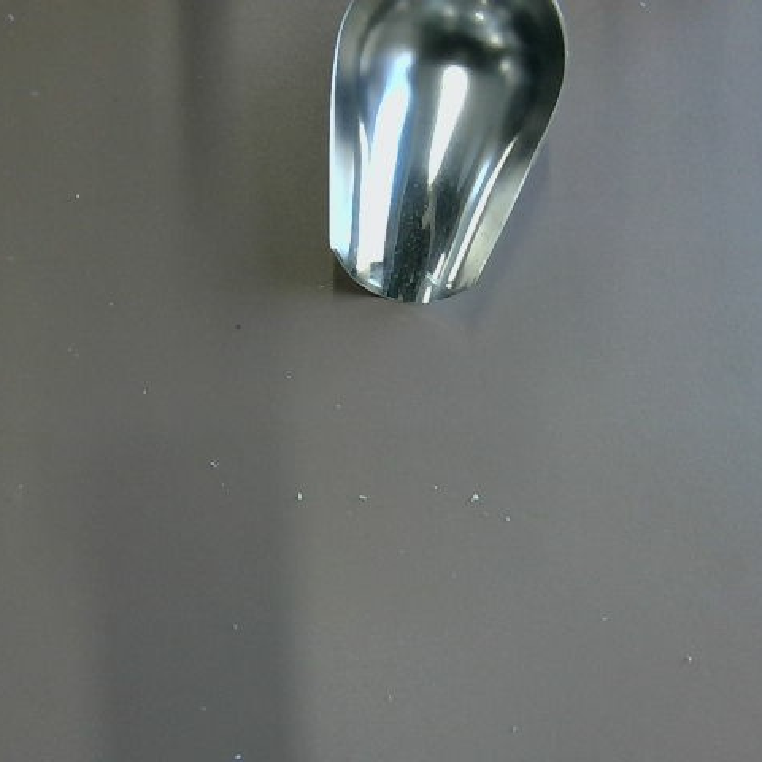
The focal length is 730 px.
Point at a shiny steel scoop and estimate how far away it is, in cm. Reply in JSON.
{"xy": [446, 86], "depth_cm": 32.0}
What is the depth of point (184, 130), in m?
0.343
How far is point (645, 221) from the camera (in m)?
0.340
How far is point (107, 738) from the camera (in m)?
0.331
